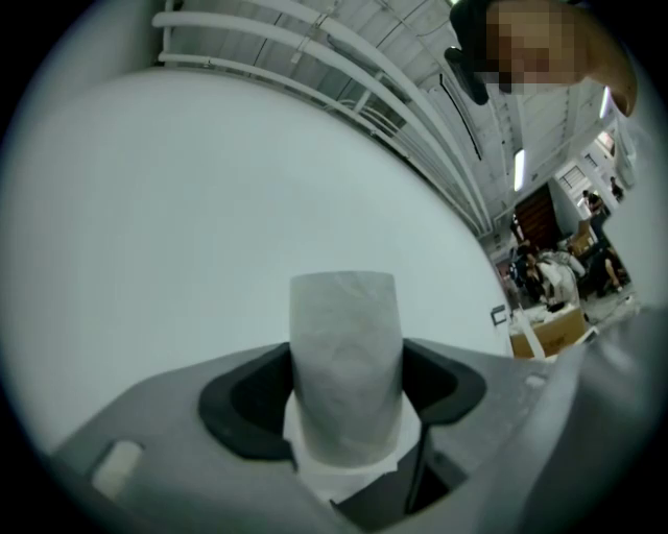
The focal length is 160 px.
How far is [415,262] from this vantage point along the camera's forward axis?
1.386 ft

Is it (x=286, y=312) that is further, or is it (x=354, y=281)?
(x=286, y=312)

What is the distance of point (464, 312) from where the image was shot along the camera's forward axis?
52.1 cm

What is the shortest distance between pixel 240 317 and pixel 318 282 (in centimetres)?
10.3

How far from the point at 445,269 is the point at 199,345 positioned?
71.8cm

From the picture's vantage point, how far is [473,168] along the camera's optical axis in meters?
1.563

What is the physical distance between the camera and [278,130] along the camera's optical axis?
346 millimetres

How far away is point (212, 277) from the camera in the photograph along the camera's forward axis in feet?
0.436

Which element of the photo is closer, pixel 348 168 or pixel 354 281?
pixel 354 281

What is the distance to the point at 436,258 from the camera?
55.4cm

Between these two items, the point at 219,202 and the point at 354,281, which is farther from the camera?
the point at 219,202

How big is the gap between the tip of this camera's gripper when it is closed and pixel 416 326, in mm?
277

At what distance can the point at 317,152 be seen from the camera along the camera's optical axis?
15.95 inches

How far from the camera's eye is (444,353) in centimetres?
7.2

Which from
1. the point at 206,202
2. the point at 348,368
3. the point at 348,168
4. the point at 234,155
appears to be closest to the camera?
the point at 348,368

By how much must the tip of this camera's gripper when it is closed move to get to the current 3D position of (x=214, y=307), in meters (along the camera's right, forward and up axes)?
(-0.126, 0.014, 0.013)

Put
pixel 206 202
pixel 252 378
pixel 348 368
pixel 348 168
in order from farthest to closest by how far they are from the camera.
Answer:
pixel 348 168 > pixel 206 202 > pixel 348 368 > pixel 252 378

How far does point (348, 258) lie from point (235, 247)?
6.85 inches

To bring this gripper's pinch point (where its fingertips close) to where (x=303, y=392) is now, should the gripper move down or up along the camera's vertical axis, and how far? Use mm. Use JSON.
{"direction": "down", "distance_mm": 35}

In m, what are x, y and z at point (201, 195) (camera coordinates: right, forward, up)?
(-0.177, 0.156, 0.090)

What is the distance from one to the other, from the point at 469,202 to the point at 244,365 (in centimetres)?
348.3

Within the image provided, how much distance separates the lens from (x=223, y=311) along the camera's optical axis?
0.128 metres

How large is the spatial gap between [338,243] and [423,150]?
178.6cm

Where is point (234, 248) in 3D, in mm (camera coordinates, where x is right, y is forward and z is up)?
(-119, 160, 18)

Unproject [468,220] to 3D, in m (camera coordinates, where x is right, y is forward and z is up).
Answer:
(2.855, 2.825, 0.976)

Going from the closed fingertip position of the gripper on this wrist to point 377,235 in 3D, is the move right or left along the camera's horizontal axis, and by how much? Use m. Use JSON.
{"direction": "right", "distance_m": 0.085}

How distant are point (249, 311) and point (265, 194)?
0.178m
